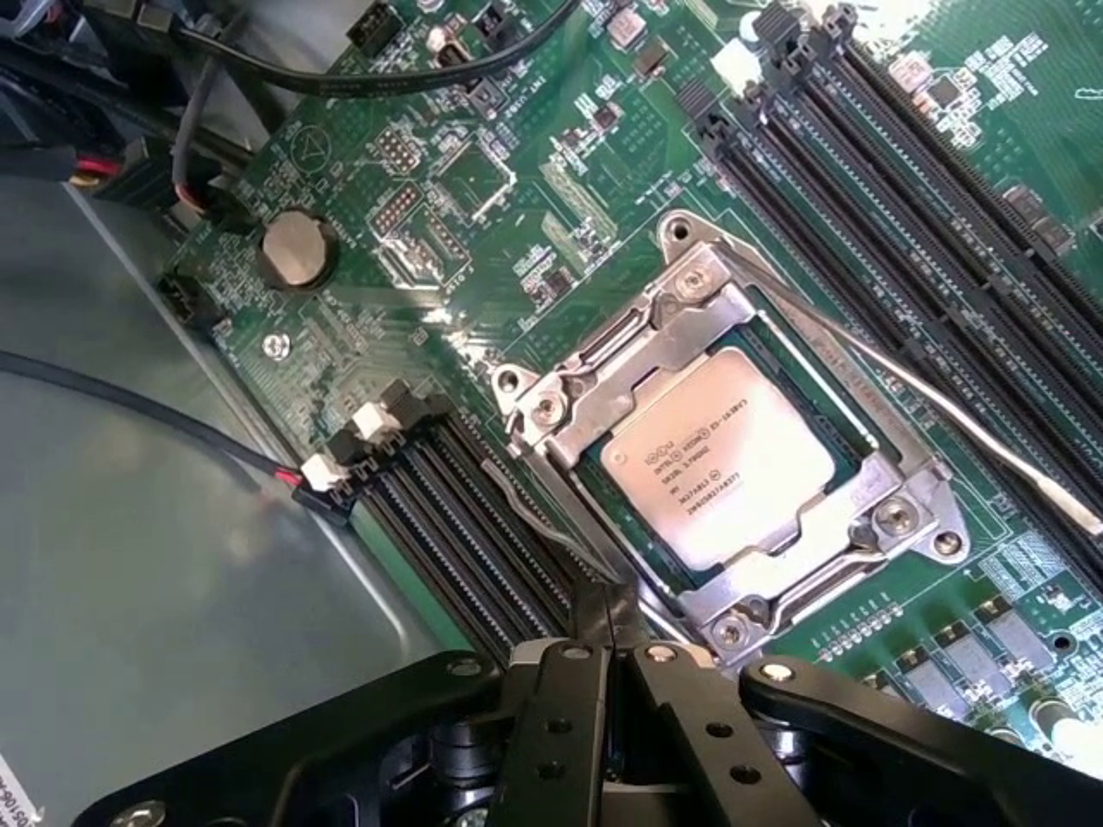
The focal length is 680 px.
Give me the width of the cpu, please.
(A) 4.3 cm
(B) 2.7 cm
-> A
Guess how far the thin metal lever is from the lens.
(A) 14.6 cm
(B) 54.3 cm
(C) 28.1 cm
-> A
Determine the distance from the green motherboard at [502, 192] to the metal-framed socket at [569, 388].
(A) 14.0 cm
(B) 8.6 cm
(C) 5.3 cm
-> C
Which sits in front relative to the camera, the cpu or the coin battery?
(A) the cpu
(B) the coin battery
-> A
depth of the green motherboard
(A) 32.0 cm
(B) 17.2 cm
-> B
